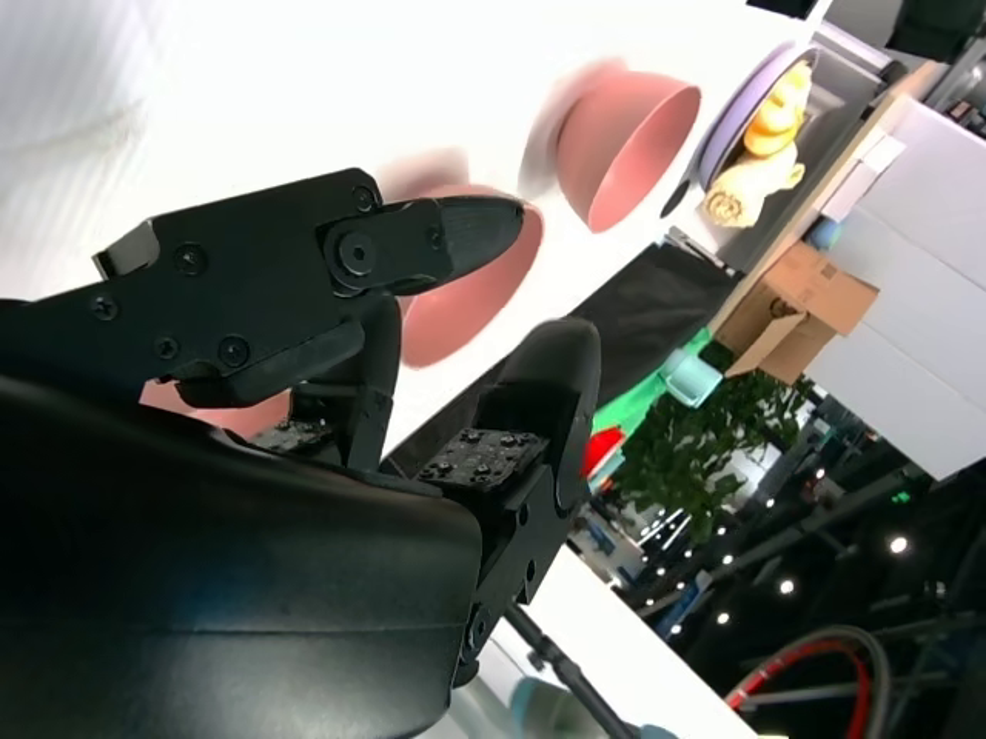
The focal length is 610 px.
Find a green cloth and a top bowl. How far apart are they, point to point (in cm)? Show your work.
Green cloth: at (624, 411), depth ≈ 101.1 cm
Top bowl: at (627, 130), depth ≈ 37.0 cm
Offset in the image plane ≈ 25.0 cm
Depth offset = 101.1 - 37.0 = 64.1 cm
Total distance = sqrt(offset in the image plane^2 + depth offset^2) = sqrt(25.0^2 + 64.1^2) = 68.8 cm
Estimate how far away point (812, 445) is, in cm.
430.6
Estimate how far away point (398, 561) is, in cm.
7.6
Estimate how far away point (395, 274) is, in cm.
9.4
